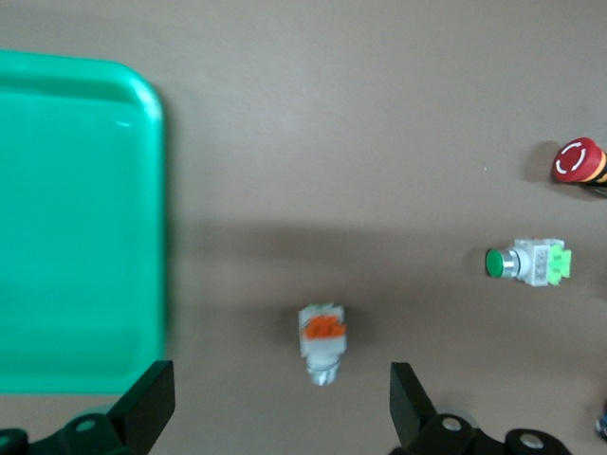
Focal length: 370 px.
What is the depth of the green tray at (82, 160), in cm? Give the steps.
Physical size ≈ 27.3 cm
Edges: (82, 59), (82, 391)
Apparent size = 391 − 59 = 332 px
Depth = focal length × physical size ÷ apparent size = 370 × 27.3 ÷ 332 = 30.4 cm
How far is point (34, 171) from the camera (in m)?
0.30
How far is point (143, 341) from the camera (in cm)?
32.6
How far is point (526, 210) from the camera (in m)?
0.33
